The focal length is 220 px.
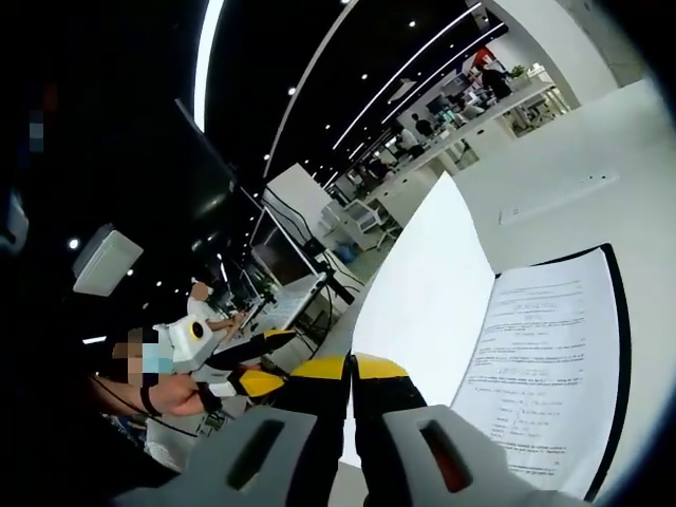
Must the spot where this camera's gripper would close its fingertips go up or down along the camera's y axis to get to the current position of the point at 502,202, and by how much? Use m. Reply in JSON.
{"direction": "up", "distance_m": 0.196}

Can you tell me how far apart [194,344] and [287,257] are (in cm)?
43.4

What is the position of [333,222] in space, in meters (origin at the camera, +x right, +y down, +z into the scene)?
(-0.251, -0.664, 4.064)

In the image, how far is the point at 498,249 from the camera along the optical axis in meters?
0.333

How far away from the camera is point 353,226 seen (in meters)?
3.681

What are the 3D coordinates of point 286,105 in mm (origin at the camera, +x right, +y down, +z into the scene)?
(-906, -2311, 2697)

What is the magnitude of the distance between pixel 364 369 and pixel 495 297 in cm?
25.2

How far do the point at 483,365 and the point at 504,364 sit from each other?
27mm

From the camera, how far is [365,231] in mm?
3565

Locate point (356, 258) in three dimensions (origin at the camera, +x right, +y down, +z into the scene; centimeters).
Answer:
(16.9, -0.4, 395.0)

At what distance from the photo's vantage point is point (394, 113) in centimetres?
473.7

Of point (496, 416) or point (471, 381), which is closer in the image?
point (496, 416)

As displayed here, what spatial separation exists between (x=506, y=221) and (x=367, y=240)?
10.826 feet

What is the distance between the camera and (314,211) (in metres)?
4.510

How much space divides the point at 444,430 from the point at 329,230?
14.367 feet

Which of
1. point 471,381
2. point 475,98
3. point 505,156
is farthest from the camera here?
point 475,98

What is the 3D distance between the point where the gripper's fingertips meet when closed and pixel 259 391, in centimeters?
18.3

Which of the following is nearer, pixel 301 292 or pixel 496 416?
pixel 496 416

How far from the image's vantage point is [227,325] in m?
1.838

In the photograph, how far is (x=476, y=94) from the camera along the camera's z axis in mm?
3083

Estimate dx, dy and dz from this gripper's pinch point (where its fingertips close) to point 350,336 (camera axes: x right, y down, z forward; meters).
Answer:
(0.004, 0.125, 0.387)

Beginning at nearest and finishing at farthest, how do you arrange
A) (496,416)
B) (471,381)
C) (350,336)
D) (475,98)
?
(496,416), (471,381), (350,336), (475,98)

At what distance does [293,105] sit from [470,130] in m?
2.468

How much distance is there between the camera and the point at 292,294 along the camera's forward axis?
681 mm

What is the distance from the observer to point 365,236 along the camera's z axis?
362.5 cm

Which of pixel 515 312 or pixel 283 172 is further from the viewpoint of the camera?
pixel 283 172

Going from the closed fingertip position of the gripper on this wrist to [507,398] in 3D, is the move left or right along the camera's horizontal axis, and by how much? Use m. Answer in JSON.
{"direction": "right", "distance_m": 0.147}
